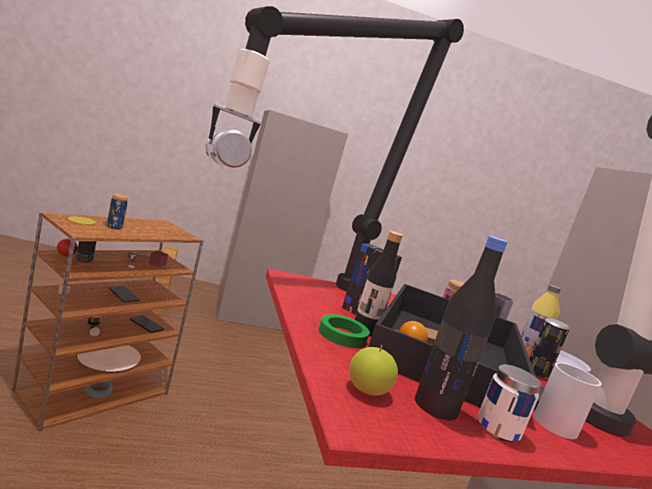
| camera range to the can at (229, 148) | 89 centimetres |
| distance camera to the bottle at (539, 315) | 115 centimetres |
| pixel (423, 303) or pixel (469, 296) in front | Pixel (469, 296) |
